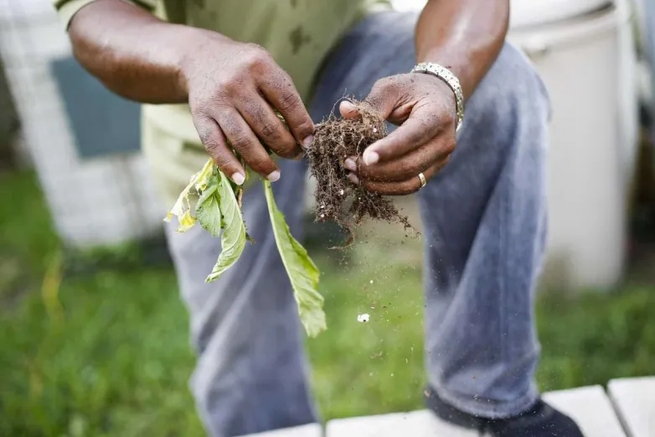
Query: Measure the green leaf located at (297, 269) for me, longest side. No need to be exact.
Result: 0.14 meters
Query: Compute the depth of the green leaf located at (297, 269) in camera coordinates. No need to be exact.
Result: 0.89 meters
